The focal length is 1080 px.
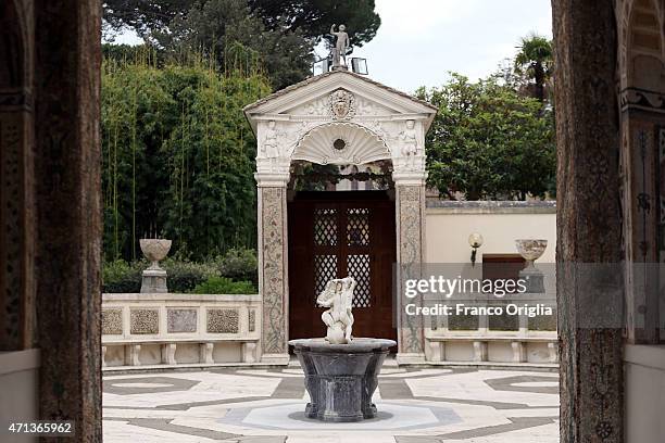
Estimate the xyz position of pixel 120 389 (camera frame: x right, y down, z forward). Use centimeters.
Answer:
(-300, 237, 1530)

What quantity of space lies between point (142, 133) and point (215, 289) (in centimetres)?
903

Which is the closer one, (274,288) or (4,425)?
(4,425)

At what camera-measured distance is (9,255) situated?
20.3 ft

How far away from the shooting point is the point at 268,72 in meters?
33.9

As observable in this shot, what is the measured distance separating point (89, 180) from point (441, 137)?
25870 mm

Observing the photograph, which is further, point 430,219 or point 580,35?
point 430,219

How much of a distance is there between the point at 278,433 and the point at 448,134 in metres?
22.0

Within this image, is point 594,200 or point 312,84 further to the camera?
point 312,84

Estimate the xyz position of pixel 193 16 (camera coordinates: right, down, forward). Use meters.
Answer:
(-4.43, -6.54, 34.56)

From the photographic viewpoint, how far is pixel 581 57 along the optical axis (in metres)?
6.71

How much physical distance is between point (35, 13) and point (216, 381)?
418 inches

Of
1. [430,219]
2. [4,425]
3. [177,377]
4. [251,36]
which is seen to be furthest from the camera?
[251,36]

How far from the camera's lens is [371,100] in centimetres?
1852

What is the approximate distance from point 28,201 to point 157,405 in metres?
7.43

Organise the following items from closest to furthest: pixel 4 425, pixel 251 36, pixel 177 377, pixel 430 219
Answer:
pixel 4 425, pixel 177 377, pixel 430 219, pixel 251 36

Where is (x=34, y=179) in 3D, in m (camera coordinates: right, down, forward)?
(-1.74, -0.24, 6.31)

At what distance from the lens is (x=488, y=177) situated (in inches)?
1204

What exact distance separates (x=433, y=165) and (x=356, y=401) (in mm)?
19593

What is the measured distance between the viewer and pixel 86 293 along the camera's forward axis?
6.26 meters

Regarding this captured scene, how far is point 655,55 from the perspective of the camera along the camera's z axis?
6.59 meters

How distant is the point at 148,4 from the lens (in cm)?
3738

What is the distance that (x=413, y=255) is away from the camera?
18359mm
